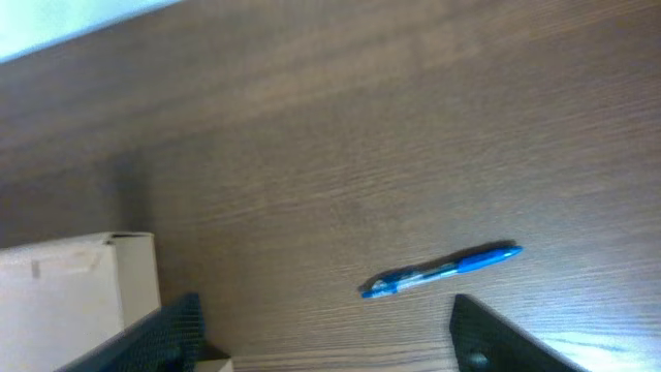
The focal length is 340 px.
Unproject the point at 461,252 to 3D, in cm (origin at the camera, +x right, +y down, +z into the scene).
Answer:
(12.0, 6.1, 30.1)

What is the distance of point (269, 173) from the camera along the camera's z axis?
33.7 centimetres

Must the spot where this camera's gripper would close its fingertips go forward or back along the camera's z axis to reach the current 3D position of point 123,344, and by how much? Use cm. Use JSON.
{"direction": "back", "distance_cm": 3.1}

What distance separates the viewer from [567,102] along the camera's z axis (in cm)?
28.8

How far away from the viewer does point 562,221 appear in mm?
286

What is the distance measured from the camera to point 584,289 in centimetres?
28.1

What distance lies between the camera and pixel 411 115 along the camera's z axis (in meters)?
0.31

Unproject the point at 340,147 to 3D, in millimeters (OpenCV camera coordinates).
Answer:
(12, -37, 324)

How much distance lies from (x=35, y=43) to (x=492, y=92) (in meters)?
0.51

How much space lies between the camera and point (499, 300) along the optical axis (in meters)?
0.29

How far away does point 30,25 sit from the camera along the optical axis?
15.18 inches

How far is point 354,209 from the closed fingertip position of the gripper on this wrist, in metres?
0.23

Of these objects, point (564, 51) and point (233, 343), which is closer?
point (564, 51)

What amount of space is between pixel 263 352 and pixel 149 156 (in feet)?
0.79

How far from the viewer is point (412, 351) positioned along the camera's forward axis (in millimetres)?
306

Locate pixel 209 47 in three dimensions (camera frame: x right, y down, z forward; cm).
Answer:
(-12.6, -14.7, 35.4)

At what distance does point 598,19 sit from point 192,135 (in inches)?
15.46

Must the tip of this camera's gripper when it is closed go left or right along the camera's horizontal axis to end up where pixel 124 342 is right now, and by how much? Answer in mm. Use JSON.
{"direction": "left", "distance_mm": 38}

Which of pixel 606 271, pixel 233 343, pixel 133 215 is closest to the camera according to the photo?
pixel 606 271

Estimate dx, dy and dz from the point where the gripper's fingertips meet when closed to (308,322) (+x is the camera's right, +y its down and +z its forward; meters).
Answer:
(-0.018, 0.099, 0.230)

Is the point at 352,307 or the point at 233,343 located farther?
the point at 233,343

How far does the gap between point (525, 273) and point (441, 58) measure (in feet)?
0.68

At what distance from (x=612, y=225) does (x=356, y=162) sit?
223mm

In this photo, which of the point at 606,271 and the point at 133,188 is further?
the point at 133,188

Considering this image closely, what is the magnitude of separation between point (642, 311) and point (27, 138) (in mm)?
647

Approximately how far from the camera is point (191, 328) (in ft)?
0.28

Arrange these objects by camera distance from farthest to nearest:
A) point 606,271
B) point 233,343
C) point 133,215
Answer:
1. point 133,215
2. point 233,343
3. point 606,271
